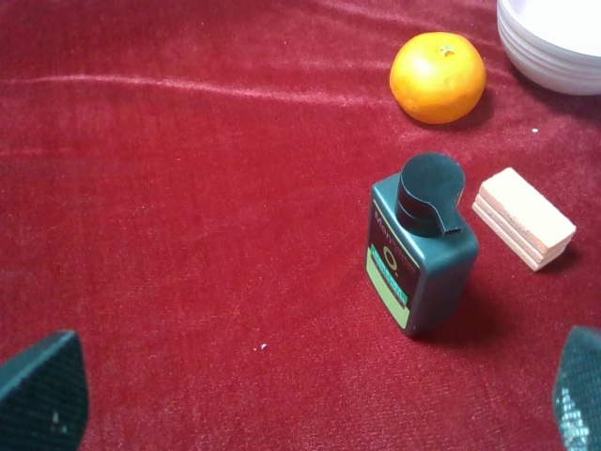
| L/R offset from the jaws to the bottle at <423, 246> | right 5.9 cm |
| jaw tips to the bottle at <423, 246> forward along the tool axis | 16.9 cm |
